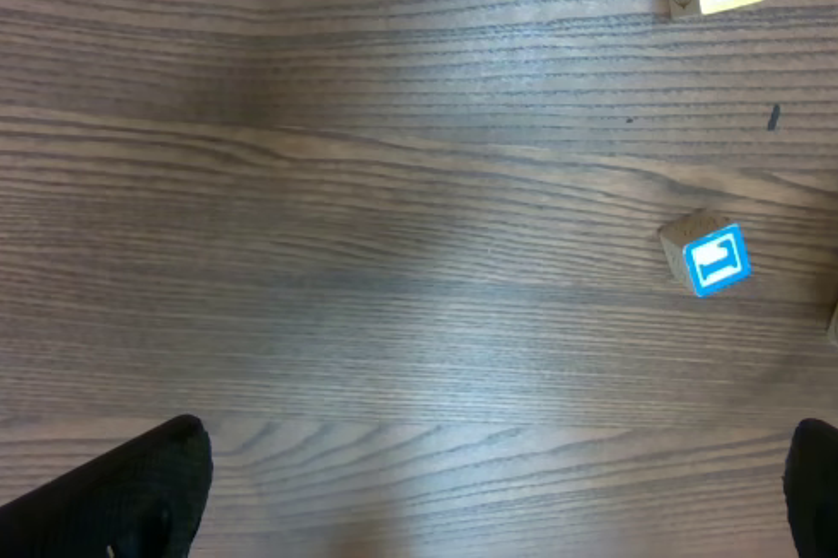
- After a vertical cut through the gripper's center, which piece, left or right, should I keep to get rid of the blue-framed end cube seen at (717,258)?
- Left.
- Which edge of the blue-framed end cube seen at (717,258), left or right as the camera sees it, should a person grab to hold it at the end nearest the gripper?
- Left.
